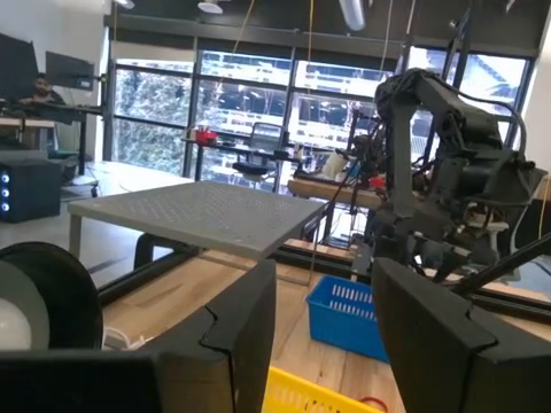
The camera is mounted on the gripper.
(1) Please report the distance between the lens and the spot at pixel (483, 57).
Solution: The depth at the spot at pixel (483, 57) is 3.73 m.
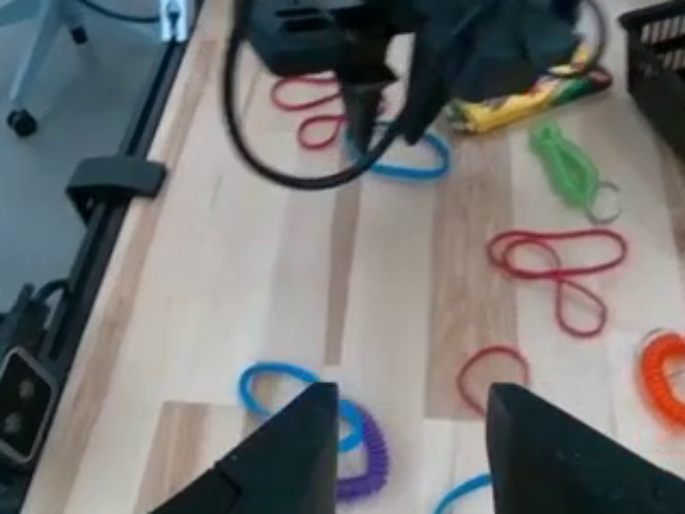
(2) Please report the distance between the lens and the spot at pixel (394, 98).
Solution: The depth at the spot at pixel (394, 98) is 0.48 m.
